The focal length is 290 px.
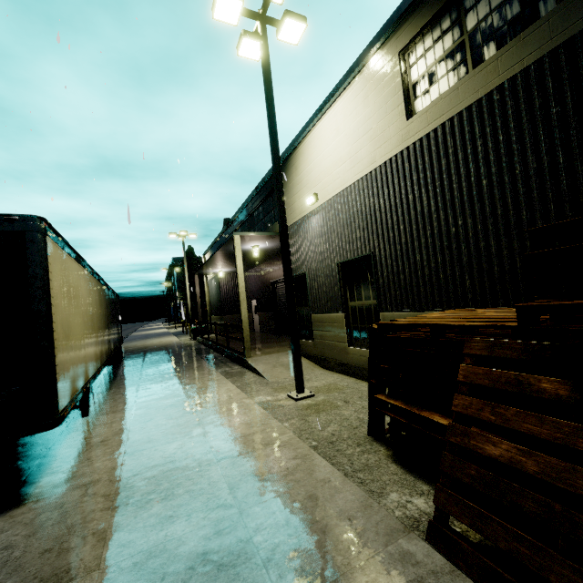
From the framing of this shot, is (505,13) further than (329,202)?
No

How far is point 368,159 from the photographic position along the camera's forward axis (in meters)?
7.23

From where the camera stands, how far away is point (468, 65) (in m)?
5.05

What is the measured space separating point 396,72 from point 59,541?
9.16 metres

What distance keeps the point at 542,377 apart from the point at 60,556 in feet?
15.1

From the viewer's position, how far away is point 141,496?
351 centimetres

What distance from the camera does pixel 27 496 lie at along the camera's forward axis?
12.4 ft

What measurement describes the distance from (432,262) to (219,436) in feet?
16.8

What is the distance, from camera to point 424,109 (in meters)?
5.71

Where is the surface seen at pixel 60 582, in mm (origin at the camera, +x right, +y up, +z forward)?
(-1939, -2443, 2447)

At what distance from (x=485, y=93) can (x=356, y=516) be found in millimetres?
6230

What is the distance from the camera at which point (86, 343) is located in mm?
6383

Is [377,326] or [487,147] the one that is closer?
[377,326]

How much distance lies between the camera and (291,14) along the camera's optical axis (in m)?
7.71

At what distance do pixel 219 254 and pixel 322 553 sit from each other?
1407 centimetres

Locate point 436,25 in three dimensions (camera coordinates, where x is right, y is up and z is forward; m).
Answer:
(2.75, 5.02, 5.52)

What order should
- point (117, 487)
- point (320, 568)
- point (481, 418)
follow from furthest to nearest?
1. point (117, 487)
2. point (481, 418)
3. point (320, 568)

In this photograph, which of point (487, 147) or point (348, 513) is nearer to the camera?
point (348, 513)

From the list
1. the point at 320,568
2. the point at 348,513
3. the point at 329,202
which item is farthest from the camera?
the point at 329,202

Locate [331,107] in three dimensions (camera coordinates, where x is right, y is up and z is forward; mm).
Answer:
(1146, 5334, 8430)

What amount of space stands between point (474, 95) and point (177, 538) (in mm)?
7304

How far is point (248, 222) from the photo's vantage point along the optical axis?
54.0ft

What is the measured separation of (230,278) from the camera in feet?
78.7
